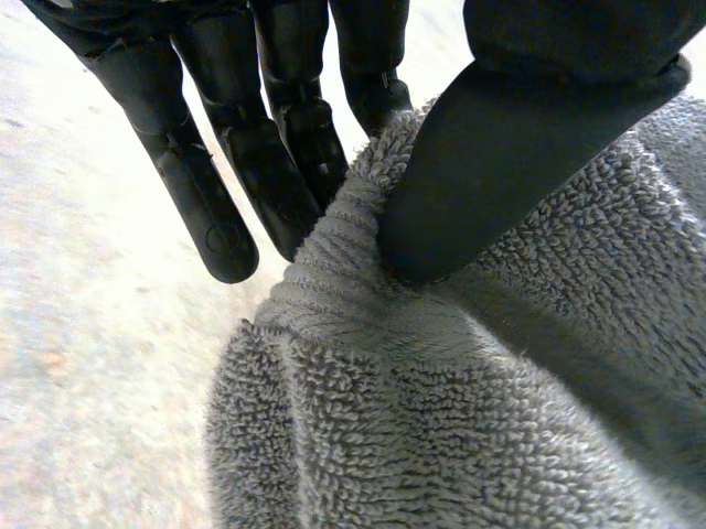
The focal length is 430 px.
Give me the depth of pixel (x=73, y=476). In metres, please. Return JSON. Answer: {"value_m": 0.553}
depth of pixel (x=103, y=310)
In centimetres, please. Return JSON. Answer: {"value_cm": 60.8}
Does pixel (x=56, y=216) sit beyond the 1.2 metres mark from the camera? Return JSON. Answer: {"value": false}
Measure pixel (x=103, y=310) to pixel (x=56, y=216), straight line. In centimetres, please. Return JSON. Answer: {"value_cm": 14.8}
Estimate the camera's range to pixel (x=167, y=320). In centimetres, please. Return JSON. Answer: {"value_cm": 64.3}
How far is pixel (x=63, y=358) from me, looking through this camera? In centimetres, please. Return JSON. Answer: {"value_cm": 57.4}
